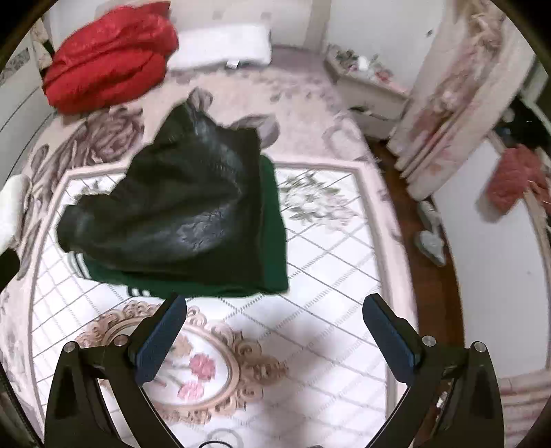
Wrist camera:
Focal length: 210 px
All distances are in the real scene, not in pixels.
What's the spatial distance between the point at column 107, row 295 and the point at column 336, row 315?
About 41.8 cm
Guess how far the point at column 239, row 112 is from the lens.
About 55.0 cm
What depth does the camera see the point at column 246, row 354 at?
About 30.5 cm
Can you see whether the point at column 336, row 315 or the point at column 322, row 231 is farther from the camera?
The point at column 322, row 231
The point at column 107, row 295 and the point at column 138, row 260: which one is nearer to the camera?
The point at column 138, row 260
